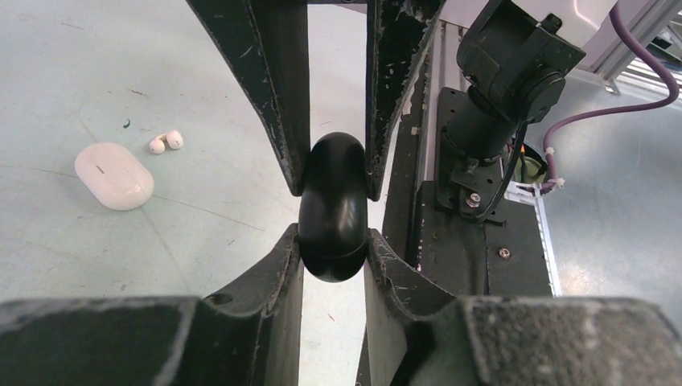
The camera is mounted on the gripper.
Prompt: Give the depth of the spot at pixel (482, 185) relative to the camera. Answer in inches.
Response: 13.4 inches.

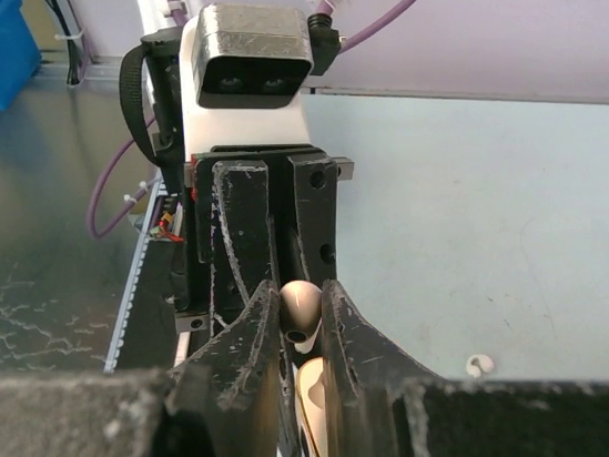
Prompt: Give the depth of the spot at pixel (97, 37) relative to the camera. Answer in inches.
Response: 29.7 inches.

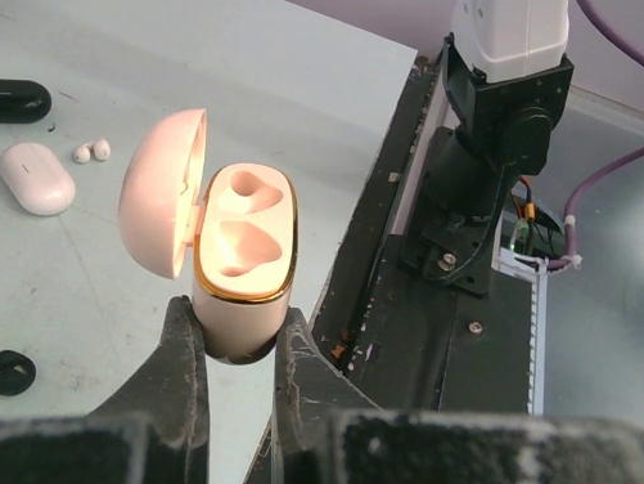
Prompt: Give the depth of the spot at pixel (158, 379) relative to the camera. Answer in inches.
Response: 3.6 inches.

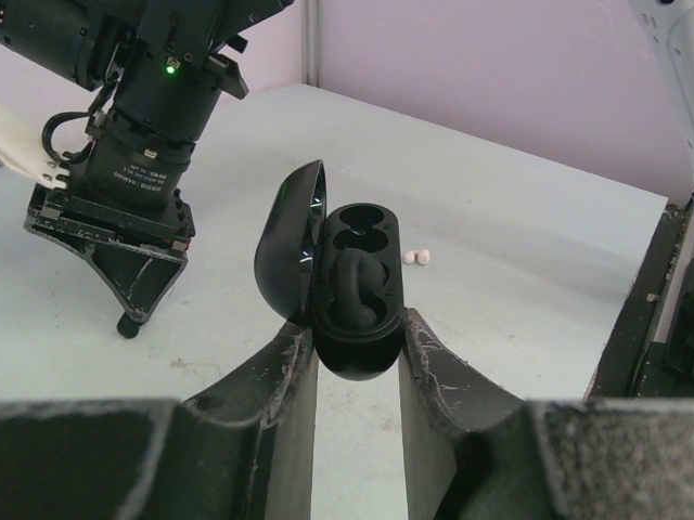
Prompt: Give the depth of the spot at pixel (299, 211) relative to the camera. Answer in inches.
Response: 5.1 inches.

